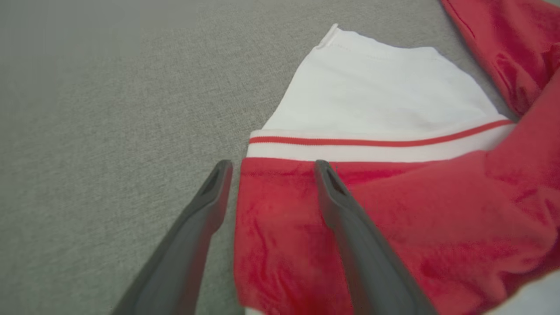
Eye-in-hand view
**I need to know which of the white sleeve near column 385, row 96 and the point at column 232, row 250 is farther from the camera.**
the white sleeve near column 385, row 96

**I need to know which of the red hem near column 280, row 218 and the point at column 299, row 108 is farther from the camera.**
the point at column 299, row 108

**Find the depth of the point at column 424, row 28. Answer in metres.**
0.181 m

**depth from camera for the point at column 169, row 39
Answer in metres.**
0.194 m

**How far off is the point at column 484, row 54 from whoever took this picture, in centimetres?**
15.5 cm

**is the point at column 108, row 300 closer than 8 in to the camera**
yep

